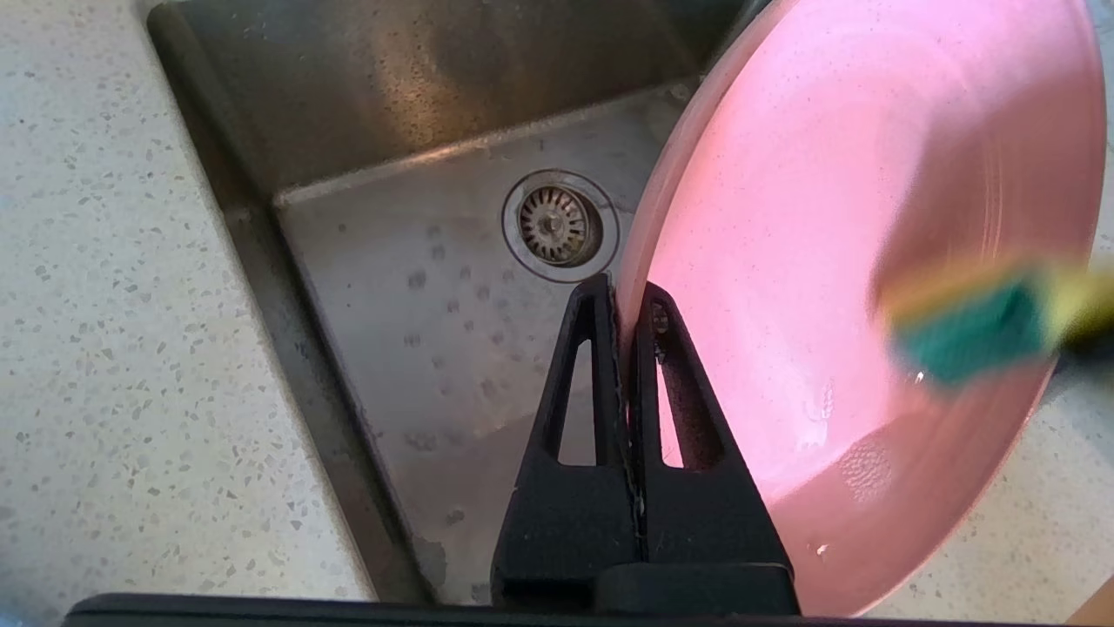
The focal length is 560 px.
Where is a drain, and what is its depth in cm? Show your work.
Pixel: (559, 212)
Opposite edges: (503, 225), (617, 225)
Size in pixels = 617 - 503 = 114 px
Real size ≈ 11.4 cm
Distance from the camera = focal length × real size / size in pixels = 560 × 11.4 / 114 = 56.0 cm
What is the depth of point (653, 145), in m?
0.60
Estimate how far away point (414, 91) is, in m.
0.45
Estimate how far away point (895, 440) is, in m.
0.22
